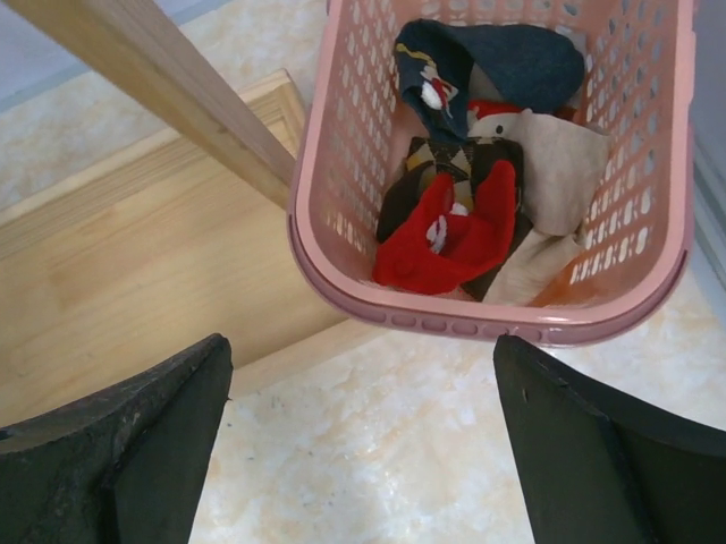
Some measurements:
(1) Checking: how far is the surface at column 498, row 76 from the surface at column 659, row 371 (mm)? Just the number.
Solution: 257
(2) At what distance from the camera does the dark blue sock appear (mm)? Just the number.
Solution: 362
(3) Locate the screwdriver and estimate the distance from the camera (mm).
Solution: no screwdriver in view
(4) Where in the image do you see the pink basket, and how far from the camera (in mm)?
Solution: column 465, row 324, 235 mm
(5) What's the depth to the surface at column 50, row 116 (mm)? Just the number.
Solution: 522
